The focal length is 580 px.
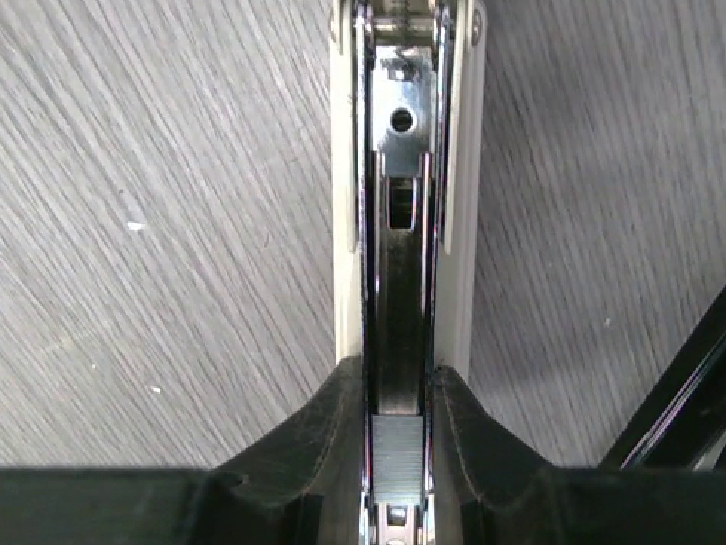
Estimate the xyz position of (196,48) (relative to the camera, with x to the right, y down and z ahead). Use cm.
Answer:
(-3.6, -4.9, 13.2)

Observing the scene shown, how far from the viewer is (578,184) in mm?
133

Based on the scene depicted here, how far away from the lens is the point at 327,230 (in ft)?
0.476

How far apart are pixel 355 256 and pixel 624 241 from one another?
6.7 centimetres

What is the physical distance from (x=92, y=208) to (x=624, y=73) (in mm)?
129

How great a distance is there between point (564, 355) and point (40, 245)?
0.140m

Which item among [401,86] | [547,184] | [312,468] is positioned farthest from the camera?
[547,184]

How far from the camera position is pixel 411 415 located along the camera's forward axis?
129 mm

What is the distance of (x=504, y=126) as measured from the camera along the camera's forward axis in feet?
0.427

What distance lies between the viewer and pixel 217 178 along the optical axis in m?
0.143

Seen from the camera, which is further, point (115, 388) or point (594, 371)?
point (115, 388)

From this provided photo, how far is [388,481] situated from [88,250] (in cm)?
9.6

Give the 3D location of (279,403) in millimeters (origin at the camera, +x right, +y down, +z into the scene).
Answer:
(-24, 38, 168)

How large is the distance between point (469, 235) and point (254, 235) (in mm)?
54

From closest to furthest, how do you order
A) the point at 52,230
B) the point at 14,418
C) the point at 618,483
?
the point at 618,483 → the point at 52,230 → the point at 14,418

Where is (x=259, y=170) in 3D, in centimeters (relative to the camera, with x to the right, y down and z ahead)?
(-2.4, -2.4, 14.1)

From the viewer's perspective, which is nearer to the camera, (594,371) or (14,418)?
(594,371)

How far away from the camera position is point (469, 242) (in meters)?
0.133

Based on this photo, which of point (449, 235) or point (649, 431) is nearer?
point (449, 235)

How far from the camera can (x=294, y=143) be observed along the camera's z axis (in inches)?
5.42

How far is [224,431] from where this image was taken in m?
0.174

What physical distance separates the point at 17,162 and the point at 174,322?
0.053 meters

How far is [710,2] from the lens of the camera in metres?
0.115
